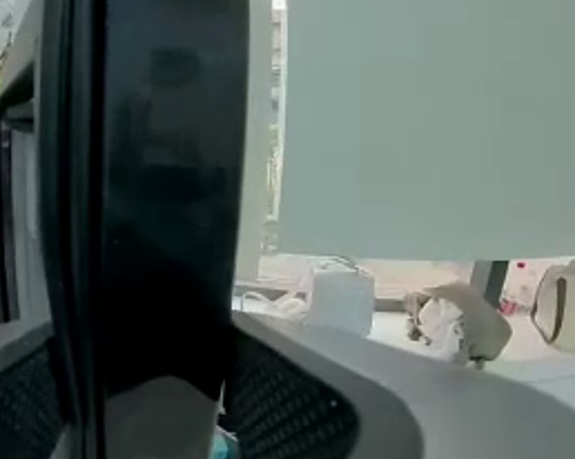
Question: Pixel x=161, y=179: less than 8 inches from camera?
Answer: Yep

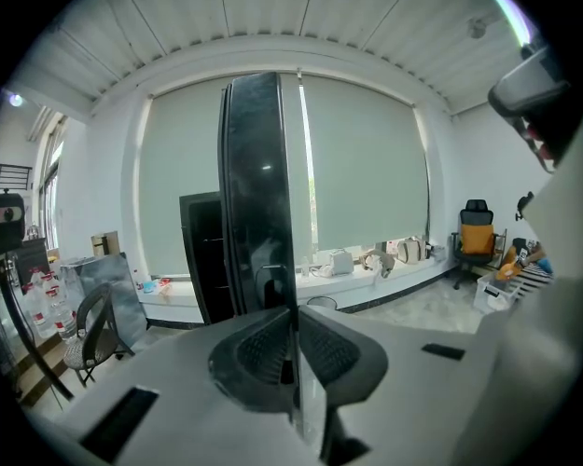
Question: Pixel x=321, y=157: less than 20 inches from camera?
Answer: Nope

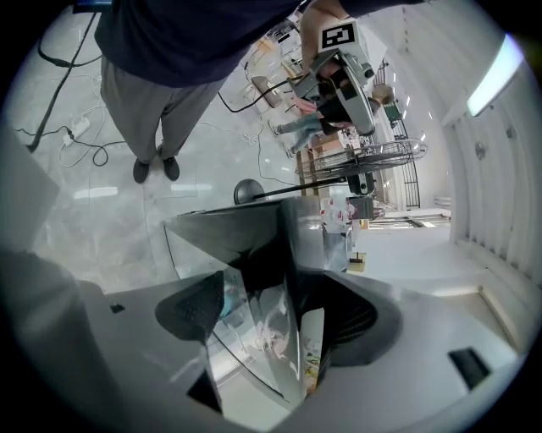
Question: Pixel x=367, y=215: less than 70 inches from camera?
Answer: Nope

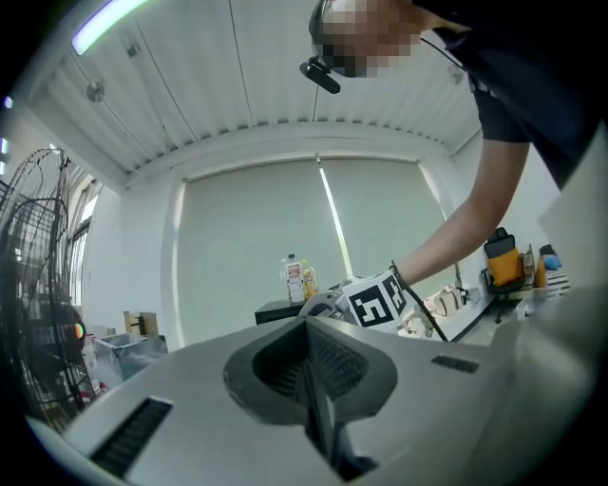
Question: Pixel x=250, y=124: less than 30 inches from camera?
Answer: Nope

